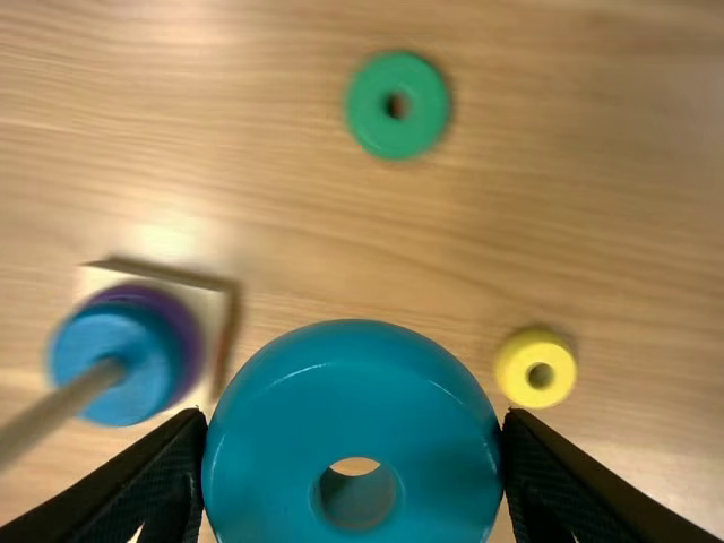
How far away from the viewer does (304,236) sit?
27.1 centimetres

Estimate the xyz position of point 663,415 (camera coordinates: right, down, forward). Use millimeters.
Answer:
(211, 98, 297)

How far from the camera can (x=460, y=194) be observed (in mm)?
267

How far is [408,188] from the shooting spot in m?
0.27

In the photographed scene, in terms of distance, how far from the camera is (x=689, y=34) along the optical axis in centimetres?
25.1

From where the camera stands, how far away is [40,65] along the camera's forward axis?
0.25 m

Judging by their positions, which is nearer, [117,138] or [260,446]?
[260,446]

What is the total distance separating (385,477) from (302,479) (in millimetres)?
19

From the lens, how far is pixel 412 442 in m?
0.08

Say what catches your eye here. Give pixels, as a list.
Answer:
- light blue ring [322, 390]

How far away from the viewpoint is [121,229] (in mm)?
269

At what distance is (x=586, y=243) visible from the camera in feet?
0.90

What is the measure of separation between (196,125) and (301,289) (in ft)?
0.38

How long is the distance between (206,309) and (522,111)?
220mm

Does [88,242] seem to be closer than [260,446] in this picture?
No

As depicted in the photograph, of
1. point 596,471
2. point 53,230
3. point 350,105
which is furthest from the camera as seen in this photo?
point 53,230

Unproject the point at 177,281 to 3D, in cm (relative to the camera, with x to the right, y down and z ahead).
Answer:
(-10.8, 0.5, 26.5)

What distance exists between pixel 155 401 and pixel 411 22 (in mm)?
249
